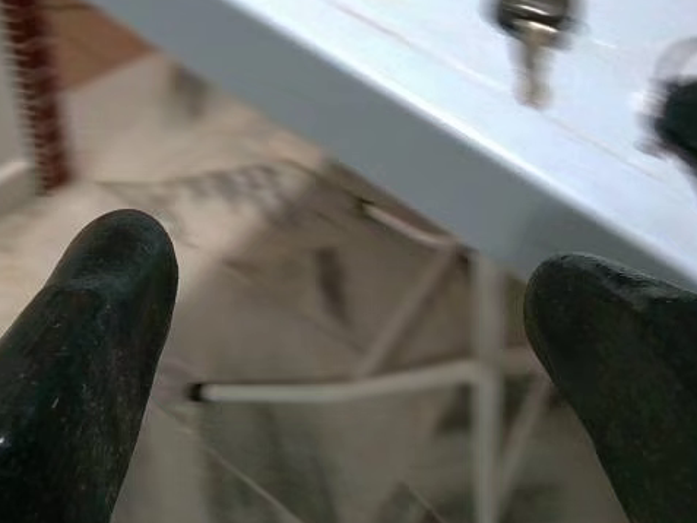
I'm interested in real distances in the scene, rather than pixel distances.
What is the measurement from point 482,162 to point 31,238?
0.908 m

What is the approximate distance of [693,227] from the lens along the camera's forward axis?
0.641 ft

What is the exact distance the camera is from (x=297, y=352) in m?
0.919

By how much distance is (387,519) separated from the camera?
84.3 cm

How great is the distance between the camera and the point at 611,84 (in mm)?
238

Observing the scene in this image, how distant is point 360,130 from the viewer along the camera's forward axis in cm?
21.5

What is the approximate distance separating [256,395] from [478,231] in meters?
0.675

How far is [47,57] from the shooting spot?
32.62 inches

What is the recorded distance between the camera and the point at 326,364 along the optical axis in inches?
36.18

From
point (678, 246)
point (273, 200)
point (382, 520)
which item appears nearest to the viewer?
point (678, 246)

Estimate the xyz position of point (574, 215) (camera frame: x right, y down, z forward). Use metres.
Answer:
(0.071, -0.015, 0.190)

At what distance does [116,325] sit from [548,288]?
0.067 metres

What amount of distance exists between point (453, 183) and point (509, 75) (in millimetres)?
52

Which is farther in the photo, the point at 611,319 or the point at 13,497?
the point at 611,319

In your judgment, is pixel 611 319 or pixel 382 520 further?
pixel 382 520

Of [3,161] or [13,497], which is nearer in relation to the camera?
[13,497]

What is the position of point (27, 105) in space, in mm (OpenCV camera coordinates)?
(-476, -230, 843)

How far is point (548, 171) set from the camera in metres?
0.195

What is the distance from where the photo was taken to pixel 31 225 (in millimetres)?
931

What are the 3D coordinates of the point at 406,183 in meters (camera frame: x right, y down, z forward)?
(0.021, -0.029, 0.218)

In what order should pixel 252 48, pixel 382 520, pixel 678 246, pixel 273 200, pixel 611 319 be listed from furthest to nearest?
1. pixel 273 200
2. pixel 382 520
3. pixel 252 48
4. pixel 678 246
5. pixel 611 319

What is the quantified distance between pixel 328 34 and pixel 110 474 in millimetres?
178

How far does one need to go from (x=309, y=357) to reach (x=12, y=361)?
87.2 centimetres
